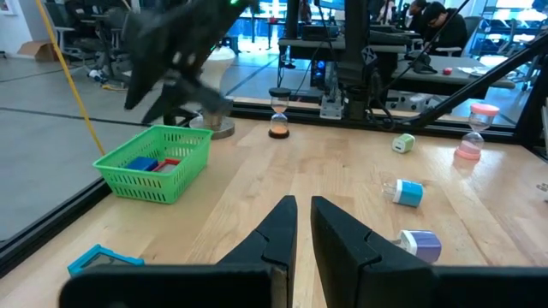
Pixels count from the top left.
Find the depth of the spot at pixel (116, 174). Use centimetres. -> 35.3 cm
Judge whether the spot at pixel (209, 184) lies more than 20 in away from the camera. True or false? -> false
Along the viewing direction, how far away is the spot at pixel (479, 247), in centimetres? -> 31.7 cm
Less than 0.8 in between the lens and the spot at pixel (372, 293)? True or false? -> false
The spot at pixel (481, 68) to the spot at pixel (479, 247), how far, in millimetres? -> 948 mm
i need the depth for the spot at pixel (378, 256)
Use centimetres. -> 6.2 cm
